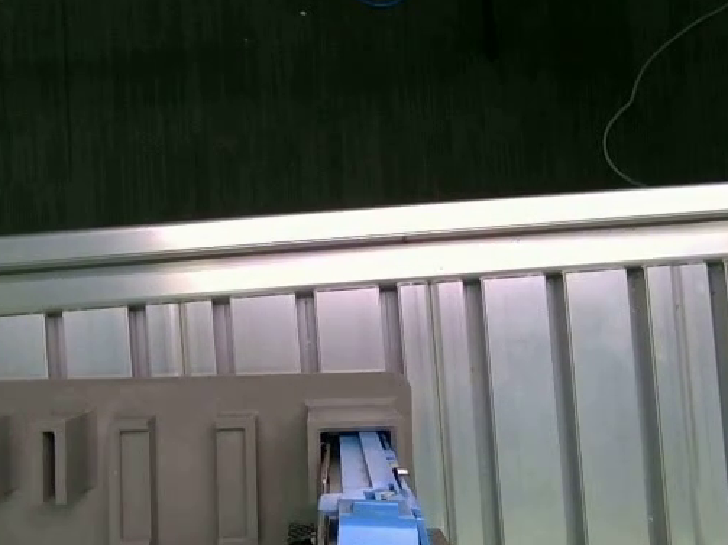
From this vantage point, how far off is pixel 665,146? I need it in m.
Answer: 1.173
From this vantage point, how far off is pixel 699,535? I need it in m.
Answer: 0.276
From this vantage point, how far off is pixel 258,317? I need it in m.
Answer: 0.267
